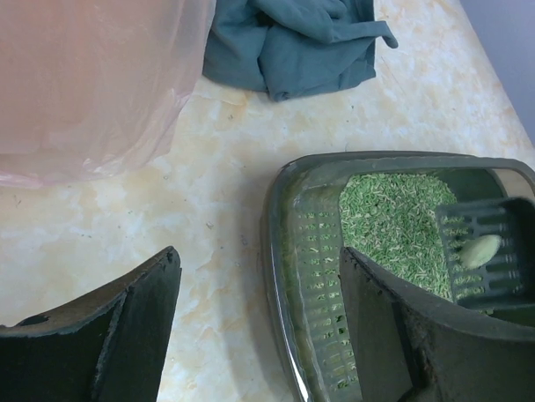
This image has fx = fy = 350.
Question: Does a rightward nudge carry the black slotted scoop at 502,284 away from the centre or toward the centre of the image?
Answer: away from the centre

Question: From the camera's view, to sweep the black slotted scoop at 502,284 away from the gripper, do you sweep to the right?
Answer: yes

